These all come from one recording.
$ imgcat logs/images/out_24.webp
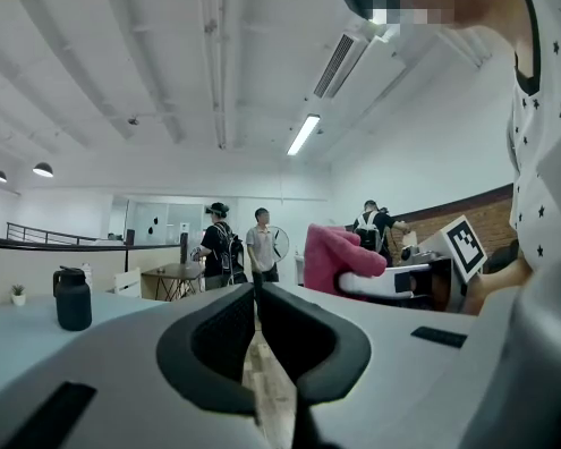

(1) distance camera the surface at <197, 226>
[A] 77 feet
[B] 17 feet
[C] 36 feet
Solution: B
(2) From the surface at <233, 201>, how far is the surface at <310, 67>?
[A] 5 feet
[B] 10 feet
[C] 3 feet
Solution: B
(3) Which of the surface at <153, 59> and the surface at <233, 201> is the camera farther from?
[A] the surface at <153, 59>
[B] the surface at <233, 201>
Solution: B
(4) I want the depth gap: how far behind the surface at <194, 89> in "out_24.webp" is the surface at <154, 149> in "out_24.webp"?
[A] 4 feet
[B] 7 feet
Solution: A
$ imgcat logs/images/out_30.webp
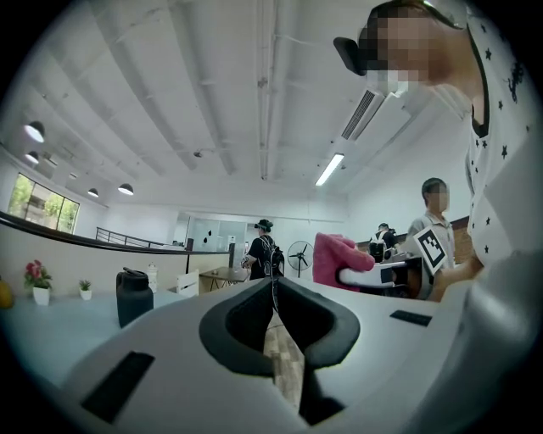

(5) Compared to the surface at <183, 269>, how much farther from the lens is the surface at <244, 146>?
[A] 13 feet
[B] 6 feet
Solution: B
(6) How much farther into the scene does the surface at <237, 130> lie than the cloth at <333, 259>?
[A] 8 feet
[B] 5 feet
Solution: A
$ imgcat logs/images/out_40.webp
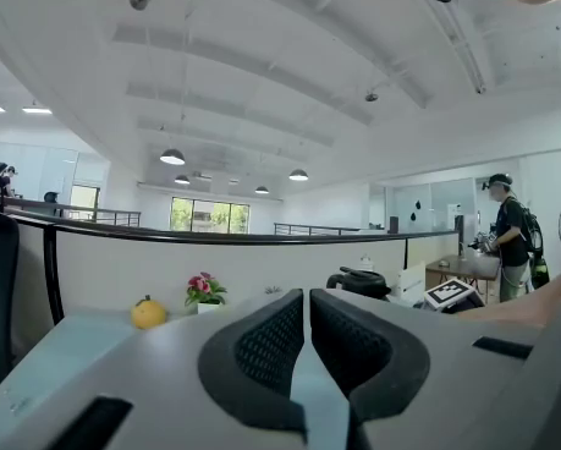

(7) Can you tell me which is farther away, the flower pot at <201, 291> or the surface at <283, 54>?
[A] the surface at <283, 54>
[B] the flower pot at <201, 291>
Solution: A
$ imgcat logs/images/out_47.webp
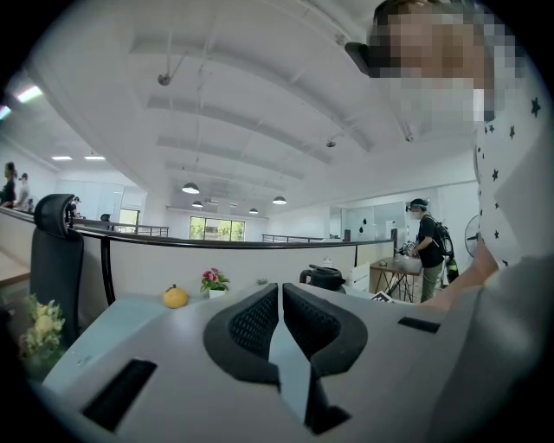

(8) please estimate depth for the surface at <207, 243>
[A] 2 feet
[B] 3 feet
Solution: A
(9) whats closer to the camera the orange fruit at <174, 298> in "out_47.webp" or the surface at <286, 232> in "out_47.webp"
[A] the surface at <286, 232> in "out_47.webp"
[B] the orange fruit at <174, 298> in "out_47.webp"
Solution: B
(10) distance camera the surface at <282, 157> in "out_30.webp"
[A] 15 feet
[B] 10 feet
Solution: B
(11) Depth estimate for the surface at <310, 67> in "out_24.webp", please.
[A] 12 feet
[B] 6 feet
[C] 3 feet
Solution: B
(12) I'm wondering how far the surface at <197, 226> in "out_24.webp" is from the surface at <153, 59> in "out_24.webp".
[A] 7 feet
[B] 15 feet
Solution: B
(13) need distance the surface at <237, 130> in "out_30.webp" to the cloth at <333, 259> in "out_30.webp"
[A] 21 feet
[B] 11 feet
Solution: B
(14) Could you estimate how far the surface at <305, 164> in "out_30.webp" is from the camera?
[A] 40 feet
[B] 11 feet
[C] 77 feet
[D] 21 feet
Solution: B
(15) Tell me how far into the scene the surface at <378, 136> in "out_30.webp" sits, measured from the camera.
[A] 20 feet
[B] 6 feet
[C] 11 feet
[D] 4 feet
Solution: B
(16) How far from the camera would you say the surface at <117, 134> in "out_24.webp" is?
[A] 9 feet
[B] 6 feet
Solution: A
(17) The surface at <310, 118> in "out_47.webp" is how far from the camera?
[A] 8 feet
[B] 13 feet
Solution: A
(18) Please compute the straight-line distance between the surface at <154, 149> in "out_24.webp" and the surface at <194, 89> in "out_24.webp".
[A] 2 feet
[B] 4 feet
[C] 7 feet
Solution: C
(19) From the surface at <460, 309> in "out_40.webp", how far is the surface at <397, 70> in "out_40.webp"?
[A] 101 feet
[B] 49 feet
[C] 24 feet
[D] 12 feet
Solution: D
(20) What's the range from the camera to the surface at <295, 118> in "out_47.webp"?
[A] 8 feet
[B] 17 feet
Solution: A
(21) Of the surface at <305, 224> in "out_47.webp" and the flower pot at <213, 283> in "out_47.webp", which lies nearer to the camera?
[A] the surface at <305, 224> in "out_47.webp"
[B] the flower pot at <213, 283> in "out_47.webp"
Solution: B
